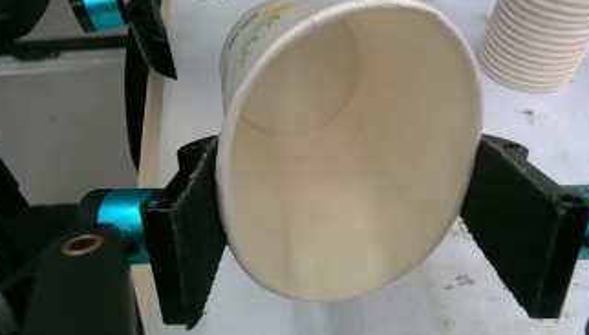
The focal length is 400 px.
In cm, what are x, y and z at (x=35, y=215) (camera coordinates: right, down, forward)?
(-23.5, 4.4, 37.1)

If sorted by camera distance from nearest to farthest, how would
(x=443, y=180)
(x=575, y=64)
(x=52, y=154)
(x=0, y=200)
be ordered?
(x=443, y=180)
(x=575, y=64)
(x=0, y=200)
(x=52, y=154)

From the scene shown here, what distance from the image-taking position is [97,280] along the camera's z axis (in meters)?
0.062

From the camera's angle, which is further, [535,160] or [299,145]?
[535,160]

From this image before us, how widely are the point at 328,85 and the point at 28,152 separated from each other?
1.172 meters

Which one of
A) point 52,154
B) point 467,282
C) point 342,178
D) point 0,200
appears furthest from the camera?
point 52,154

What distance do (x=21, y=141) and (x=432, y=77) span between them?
1265 mm

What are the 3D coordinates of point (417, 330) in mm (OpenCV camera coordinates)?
(60, 80, 187)

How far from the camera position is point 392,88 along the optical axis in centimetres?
12.2

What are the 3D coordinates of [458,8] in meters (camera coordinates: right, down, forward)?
(0.151, -0.146, 0.363)

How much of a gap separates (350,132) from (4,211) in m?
0.483

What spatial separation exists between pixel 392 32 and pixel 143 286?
178 millimetres

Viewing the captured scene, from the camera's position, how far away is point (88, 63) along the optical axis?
1.305m

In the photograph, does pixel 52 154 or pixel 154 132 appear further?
pixel 52 154

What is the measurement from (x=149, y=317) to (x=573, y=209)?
0.626 ft

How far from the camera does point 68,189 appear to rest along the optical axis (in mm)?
1003

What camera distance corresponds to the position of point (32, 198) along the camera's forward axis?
3.250 feet

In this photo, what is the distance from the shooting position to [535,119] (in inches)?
10.72

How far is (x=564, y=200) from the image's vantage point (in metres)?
0.073

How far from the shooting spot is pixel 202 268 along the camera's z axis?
8.3cm

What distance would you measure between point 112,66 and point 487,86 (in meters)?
1.248

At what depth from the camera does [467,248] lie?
214mm

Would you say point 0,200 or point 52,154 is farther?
point 52,154
